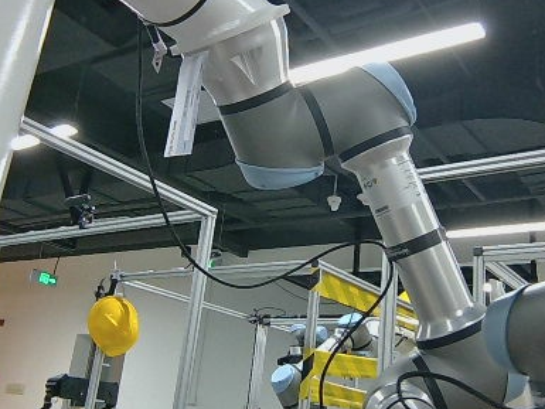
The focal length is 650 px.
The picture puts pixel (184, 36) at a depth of 82.4cm.
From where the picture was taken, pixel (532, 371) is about 54.0cm away.
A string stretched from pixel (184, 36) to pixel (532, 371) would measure 55.8cm.
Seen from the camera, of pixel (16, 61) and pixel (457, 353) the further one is pixel (457, 353).
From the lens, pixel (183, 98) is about 83.3cm away.
